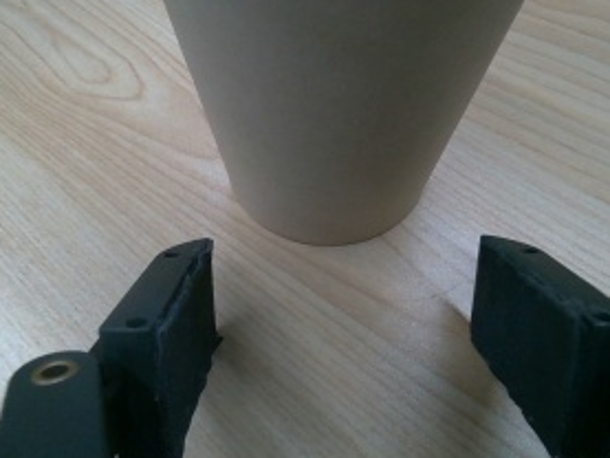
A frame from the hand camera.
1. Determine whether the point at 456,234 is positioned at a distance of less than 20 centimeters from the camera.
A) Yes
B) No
A
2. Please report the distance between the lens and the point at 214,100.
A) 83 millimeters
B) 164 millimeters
A
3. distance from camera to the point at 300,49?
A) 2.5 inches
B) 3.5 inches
A
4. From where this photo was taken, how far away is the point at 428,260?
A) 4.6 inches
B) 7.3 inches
A
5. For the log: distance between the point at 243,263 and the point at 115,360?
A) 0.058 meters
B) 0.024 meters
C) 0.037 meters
A
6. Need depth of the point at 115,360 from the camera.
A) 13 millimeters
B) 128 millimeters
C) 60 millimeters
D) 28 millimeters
C
